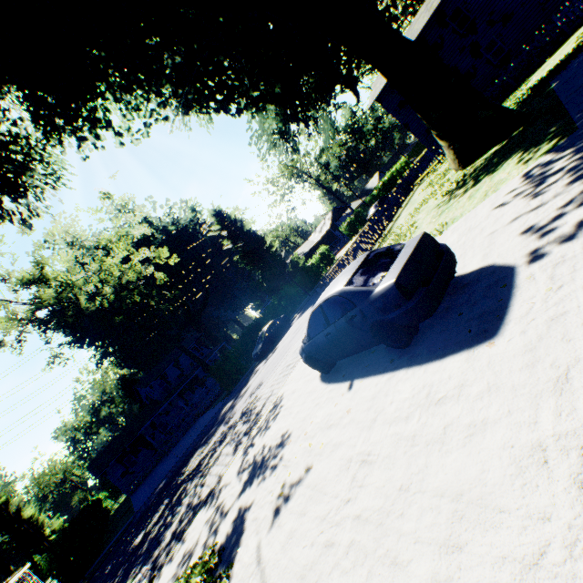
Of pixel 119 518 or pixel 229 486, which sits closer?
pixel 229 486

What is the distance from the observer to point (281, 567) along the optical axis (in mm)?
3695

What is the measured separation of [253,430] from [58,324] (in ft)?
86.9

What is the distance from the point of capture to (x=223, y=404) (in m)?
23.3

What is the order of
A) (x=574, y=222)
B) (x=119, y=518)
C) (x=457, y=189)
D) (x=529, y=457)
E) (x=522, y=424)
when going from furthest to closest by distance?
(x=119, y=518), (x=457, y=189), (x=574, y=222), (x=522, y=424), (x=529, y=457)

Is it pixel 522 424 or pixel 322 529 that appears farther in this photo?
pixel 322 529

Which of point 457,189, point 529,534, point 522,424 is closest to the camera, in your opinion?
point 529,534

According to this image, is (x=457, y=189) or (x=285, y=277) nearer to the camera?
(x=457, y=189)

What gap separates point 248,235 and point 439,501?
132 ft

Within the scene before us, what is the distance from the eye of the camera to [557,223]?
424 cm

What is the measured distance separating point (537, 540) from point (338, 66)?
24.2 m

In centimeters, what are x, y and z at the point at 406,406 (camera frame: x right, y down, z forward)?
(159, 159, 401)

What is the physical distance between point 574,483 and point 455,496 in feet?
2.95

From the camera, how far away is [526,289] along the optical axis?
3.75m

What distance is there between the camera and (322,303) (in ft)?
20.9

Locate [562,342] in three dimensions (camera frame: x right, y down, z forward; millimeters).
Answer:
(2584, 482, 2779)

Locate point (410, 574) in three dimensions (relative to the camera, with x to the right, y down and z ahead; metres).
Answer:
(0.97, 2.30, 2.37)

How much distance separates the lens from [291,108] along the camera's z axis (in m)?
16.3

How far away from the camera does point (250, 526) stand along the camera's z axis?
5160 mm

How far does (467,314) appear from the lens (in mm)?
4430

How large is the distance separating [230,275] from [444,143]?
189 feet

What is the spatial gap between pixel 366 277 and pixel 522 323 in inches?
97.6

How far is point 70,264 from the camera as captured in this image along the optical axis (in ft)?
75.7
